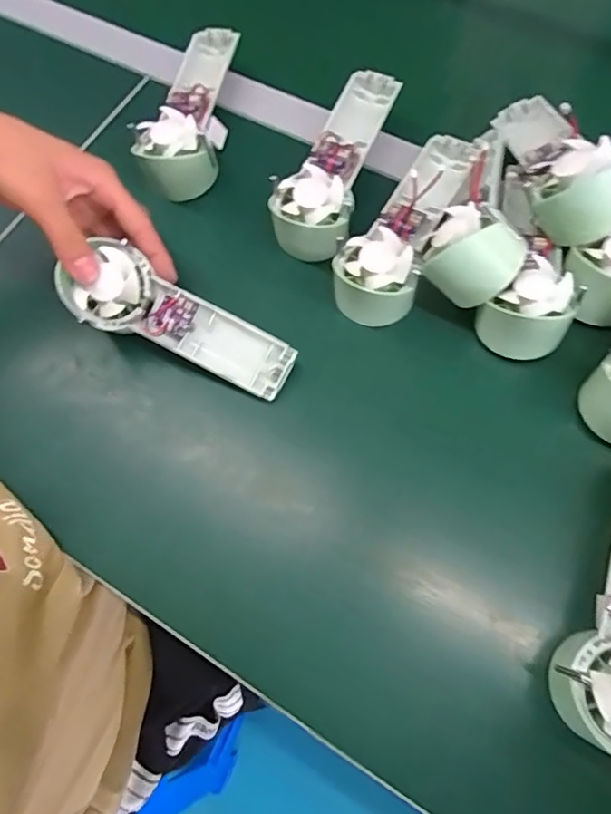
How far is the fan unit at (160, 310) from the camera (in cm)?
40.2
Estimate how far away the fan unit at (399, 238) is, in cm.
43.2
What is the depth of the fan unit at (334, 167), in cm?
45.9
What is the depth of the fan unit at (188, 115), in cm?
49.6
